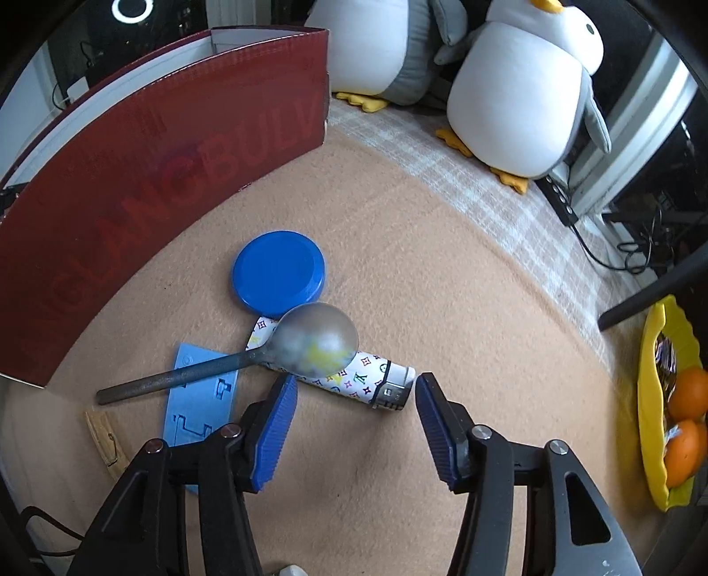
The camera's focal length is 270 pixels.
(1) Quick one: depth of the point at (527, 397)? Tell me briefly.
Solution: The estimated depth of the point at (527, 397) from the camera is 137mm.
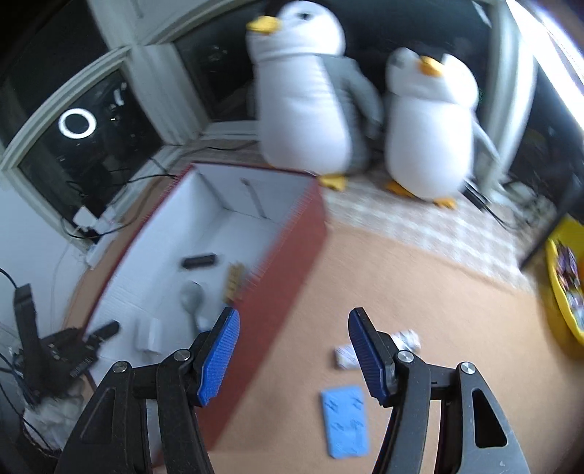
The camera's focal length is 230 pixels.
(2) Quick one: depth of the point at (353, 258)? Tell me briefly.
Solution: The estimated depth of the point at (353, 258) from the camera is 259mm.
